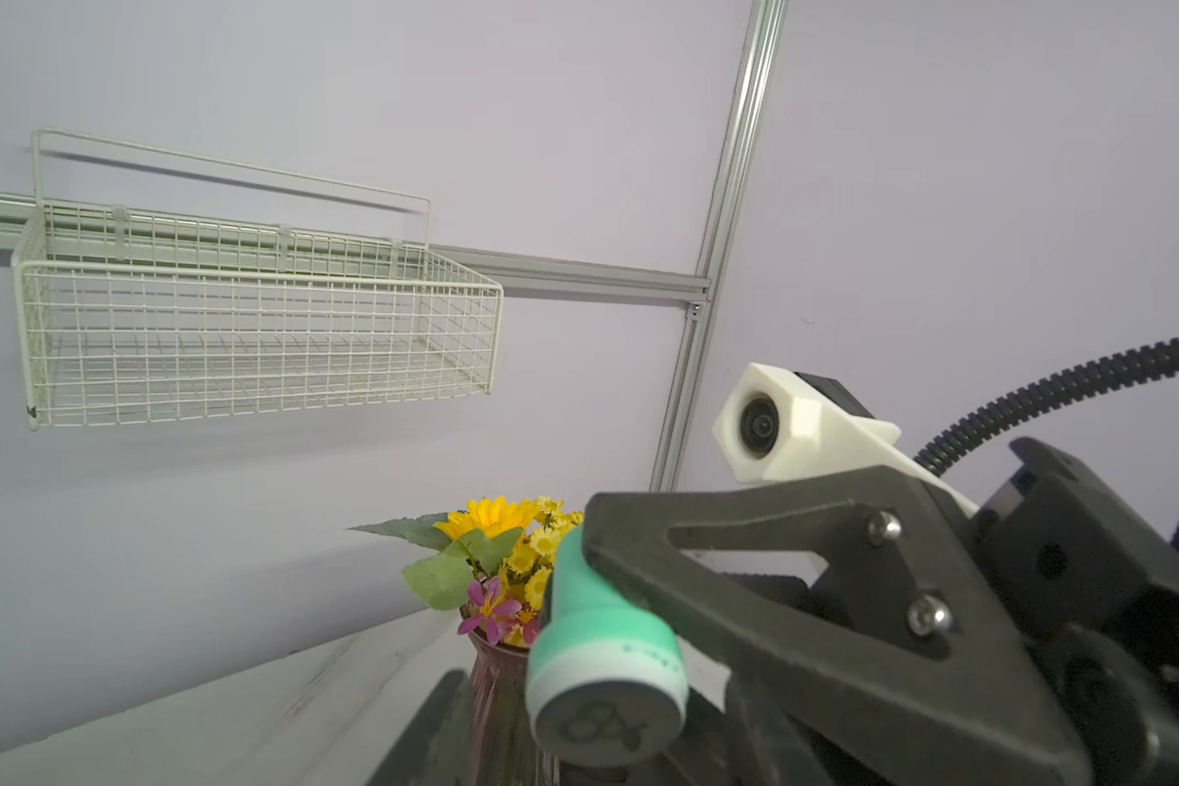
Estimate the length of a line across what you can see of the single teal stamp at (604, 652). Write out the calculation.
True size ≈ 2.4 cm
Edge pixels: (539, 635), (686, 674)
Size in pixels = √((686 − 539)² + (674 − 635)²) = 152 px
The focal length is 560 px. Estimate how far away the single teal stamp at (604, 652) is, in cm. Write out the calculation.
Depth = focal length × true size / size in pixels = 560 × 2.4 / 152 = 8.8 cm
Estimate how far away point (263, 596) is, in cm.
56.0
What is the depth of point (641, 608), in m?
0.096
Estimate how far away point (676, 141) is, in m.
0.724
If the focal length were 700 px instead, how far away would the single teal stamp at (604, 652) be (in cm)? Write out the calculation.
Depth = focal length × true size / size in pixels = 700 × 2.4 / 152 = 11.1 cm
